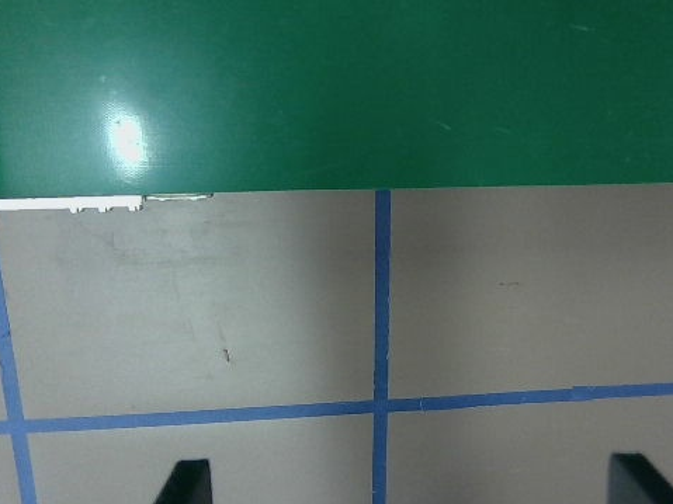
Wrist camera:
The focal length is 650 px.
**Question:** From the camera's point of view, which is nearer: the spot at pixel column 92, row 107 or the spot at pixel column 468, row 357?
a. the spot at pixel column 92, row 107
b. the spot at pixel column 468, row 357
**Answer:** a

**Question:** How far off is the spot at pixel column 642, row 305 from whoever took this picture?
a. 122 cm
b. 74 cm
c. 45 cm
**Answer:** c

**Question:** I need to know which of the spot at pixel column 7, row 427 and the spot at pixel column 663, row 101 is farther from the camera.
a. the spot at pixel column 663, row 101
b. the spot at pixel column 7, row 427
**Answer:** b

